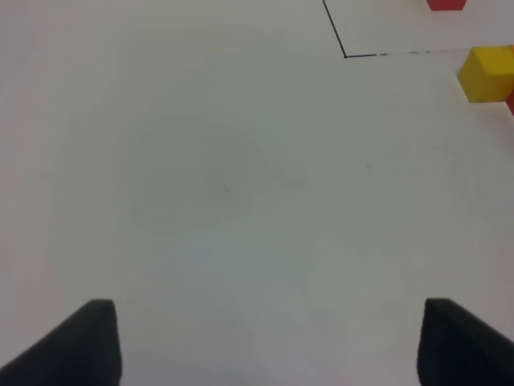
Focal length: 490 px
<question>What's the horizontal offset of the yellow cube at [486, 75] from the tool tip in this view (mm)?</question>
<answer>Right 211 mm</answer>
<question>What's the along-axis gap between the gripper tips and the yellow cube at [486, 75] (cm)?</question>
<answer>About 36.9 cm</answer>
